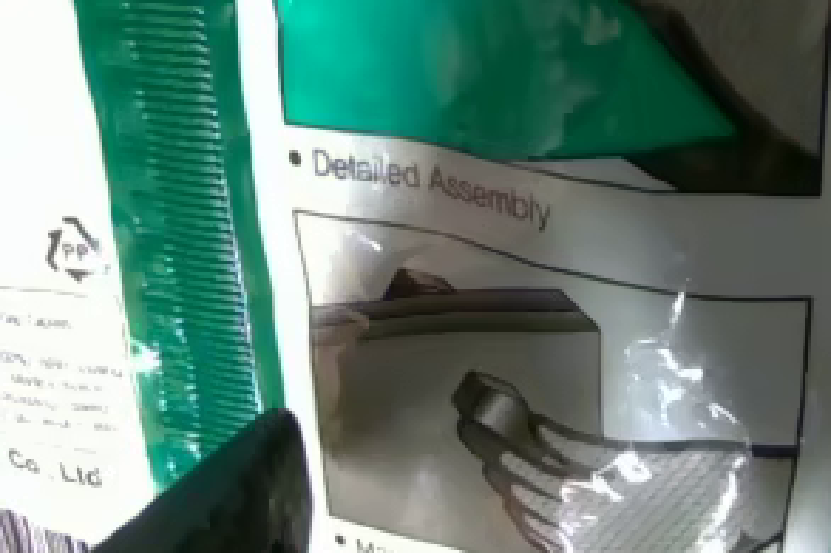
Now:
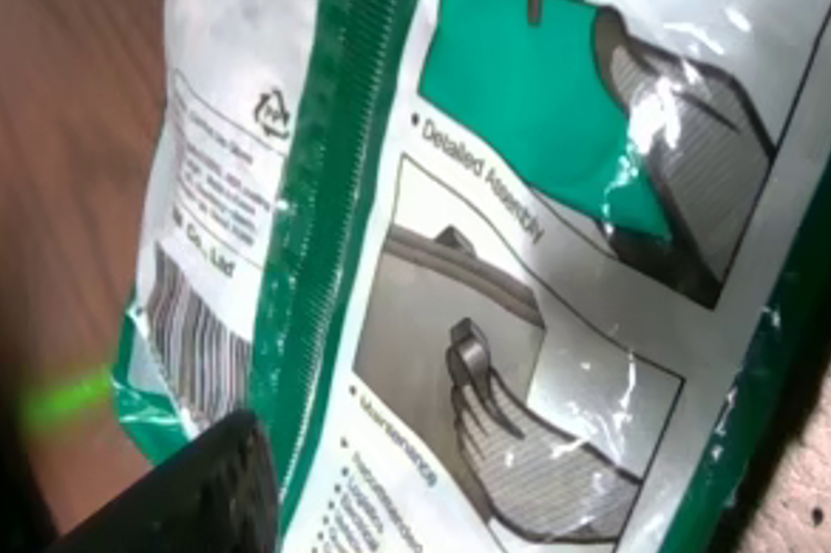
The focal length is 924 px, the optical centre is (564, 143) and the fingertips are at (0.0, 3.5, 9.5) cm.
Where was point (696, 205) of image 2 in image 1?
[754, 72]
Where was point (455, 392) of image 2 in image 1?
[489, 470]
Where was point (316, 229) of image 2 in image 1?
[200, 368]
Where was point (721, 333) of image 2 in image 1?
out of view
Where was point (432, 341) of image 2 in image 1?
[431, 425]
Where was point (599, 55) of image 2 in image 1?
out of view
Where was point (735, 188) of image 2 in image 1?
[799, 27]
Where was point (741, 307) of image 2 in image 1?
out of view
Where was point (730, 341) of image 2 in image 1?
out of view
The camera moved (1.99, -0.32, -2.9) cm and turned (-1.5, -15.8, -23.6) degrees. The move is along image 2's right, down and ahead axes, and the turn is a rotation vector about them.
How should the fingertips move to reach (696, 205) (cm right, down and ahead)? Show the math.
Same point in image 1: (754, 72)
Lens distortion: small
Without the rotation = (754, 72) rotated by (1.5, 15.8, 23.6) degrees = (1056, 186)
Disparity in x = 1056 - 696 = 360 px
Pixels from centre = 1056 - 564 = 492 px
Depth = (focal length * move right - pixels from centre * move ahead) / disparity = (924 * 1.99 - 492 * (-2.9)) / 360 = (1838.76 - (-1426.8)) / 360 = 3265.56 / 360 = 9.1 cm
Right of the camera = (x - centre x) * depth / focal length = (696 - 564) * 9.1 / 924 = 1.3 cm
Down from the camera = (y - centre y) * depth / focal length = (205 - 143) * 9.1 / 924 = 0.6 cm
From the fingertips = (right, down, depth) - fingertips = (1.3, 0.6, 9.1) - (0.0, 3.5, 9.5) = (1.3, -2.9, -0.4) cm
Is that point where the fingertips would close? no
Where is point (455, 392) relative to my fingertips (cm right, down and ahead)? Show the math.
Same point in image 1: (489, 470)
Lens distortion: small
Without the rotation = (489, 470) rotated by (1.5, 15.8, 23.6) degrees = (619, 437)
Disparity in x = 619 - 455 = 164 px
Pixels from centre = 619 - 564 = 55 px
Depth = (focal length * move right - pixels from centre * move ahead) / disparity = (924 * 1.99 - 55 * (-2.9)) / 164 = (1838.76 - (-159.5)) / 164 = 1998.26 / 164 = 12.2 cm
Right of the camera = (x - centre x) * depth / focal length = (455 - 564) * 12.2 / 924 = -1.4 cm
Down from the camera = (y - centre y) * depth / focal length = (392 - 143) * 12.2 / 924 = 3.3 cm
From the fingertips = (right, down, depth) - fingertips = (-1.4, 3.3, 12.2) - (0.0, 3.5, 9.5) = (-1.4, -0.2, 2.7) cm
Is that point where the fingertips would close? no
